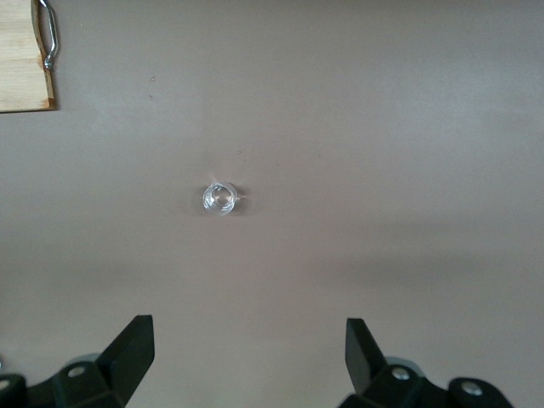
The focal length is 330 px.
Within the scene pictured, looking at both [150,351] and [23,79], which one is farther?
[23,79]

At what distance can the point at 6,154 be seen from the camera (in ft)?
1.778

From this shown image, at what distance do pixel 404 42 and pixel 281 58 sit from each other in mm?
194

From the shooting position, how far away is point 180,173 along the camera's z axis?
0.549 metres

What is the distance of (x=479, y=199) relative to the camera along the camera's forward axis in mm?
557

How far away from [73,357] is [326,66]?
2.249 ft

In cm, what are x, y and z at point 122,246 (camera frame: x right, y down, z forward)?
(-26.3, 7.2, 57.1)

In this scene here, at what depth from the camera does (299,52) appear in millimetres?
516

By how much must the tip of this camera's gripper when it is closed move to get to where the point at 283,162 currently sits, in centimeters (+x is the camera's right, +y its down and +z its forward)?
(2.6, -13.0, 38.2)

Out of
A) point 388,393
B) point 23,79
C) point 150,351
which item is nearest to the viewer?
point 388,393

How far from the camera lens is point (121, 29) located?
509 mm

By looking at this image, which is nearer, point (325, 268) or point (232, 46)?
point (232, 46)

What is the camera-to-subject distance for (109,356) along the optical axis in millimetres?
113

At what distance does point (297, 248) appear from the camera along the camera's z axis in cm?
57.2

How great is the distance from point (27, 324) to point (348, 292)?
58.7 cm

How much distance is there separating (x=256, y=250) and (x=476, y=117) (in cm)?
42.6

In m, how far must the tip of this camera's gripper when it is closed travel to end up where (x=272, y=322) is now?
0.458

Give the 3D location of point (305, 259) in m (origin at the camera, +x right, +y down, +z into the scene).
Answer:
(0.055, 0.095, 0.575)

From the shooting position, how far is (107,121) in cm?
53.4

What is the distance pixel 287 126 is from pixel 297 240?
7.63 inches

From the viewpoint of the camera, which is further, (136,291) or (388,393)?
(136,291)

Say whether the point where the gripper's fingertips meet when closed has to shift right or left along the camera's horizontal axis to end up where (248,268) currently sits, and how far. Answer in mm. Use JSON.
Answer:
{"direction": "left", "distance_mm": 34}

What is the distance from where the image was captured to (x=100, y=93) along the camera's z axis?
0.526 m

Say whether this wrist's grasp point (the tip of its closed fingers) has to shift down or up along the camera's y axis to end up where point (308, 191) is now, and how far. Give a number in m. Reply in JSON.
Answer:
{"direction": "up", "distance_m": 0.083}

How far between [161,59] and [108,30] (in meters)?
0.091

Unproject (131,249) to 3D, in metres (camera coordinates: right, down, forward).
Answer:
(-0.249, 0.077, 0.571)

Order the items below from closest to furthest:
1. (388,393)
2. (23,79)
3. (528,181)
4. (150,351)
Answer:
(388,393) → (150,351) → (23,79) → (528,181)
